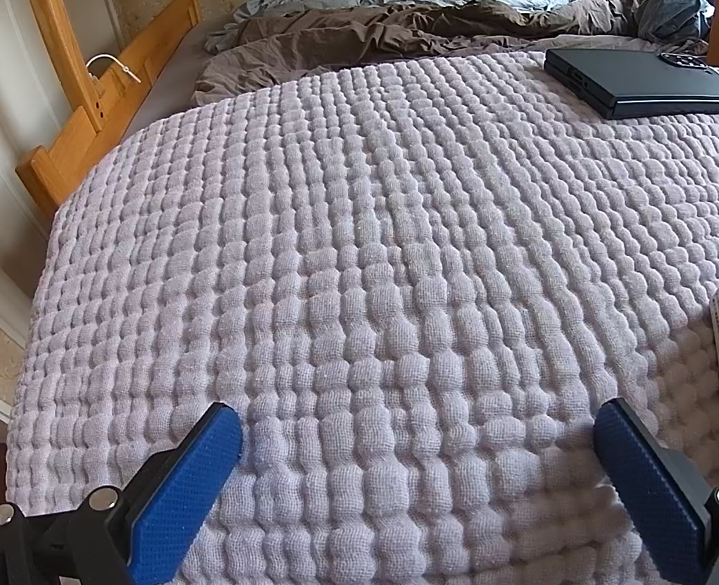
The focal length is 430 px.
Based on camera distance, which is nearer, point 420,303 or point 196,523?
point 196,523

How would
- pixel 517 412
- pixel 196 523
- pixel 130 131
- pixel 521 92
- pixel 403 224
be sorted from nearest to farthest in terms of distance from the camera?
pixel 196 523 < pixel 517 412 < pixel 403 224 < pixel 521 92 < pixel 130 131

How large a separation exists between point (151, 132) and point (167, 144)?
0.03 metres

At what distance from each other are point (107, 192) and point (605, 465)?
244 mm

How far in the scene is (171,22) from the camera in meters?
1.37

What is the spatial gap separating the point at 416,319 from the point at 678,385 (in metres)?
0.09

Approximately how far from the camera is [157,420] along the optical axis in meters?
0.12

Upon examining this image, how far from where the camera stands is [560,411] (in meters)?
0.11

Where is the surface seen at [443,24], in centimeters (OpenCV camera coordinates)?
(23.4, -83.2, 110.4)

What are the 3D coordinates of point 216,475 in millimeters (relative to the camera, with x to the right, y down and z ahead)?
(-37, 45, 96)

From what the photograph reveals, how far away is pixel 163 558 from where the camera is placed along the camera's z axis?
6.6 centimetres

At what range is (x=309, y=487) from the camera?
10.3 cm

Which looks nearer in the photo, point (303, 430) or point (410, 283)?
point (303, 430)

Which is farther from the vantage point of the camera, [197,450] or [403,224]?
[403,224]

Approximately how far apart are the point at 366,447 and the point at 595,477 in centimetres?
6.3

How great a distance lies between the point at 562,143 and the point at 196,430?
0.615 feet

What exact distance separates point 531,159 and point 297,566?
17.8 centimetres

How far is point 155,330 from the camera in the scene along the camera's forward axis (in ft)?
0.45

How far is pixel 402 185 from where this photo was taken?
16.6 cm

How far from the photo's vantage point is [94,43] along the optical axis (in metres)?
1.49

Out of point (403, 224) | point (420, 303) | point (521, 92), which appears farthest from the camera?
point (521, 92)

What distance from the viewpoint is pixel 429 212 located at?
0.511ft

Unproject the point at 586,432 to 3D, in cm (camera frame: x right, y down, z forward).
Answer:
(6.2, 3.9, 10.1)
